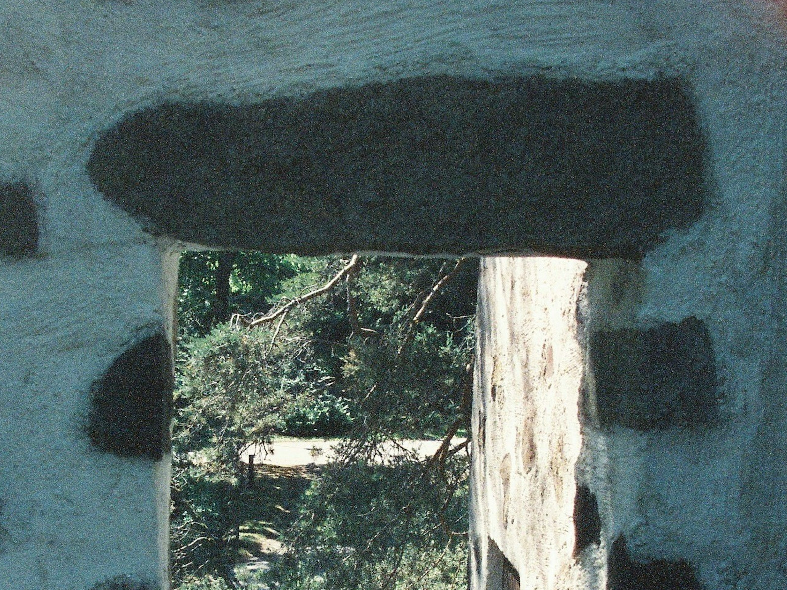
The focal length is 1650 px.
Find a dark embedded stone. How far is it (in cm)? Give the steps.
Position in the image: (415, 169)
Opposite edges: (93, 173), (700, 160)
Size in the image = √((700 − 93)² + (173 − 160)²) = 607 px
Physical size ≈ 119.1 cm
Depth = focal length × physical size ÷ size in the image = 1650 × 119.1 ÷ 607 = 323.7 cm
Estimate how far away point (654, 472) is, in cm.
339.8
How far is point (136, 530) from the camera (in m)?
3.307
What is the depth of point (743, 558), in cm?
342.3
